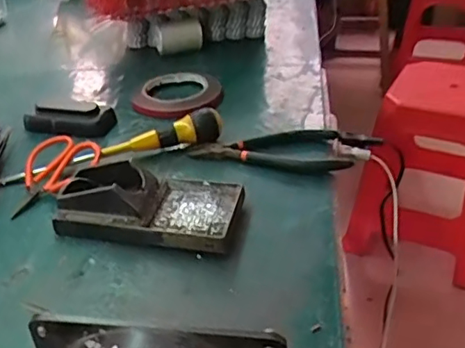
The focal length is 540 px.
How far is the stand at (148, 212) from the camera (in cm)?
48.3
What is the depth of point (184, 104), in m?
0.658
